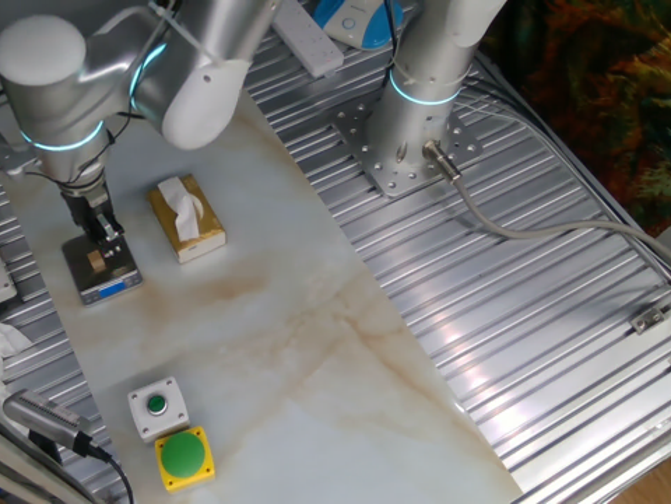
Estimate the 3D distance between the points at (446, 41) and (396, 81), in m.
0.14
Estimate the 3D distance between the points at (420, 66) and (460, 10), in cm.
13.8
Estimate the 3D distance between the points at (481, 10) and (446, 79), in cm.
14.2
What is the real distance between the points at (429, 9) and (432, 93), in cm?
15.7
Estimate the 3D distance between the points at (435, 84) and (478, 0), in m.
0.18
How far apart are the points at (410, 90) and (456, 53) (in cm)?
10.5
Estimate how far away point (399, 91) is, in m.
1.09
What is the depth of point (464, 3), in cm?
87.9
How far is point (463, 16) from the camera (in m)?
0.90
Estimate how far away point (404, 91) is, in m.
1.08
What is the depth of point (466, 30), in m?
0.94
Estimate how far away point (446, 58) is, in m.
0.99
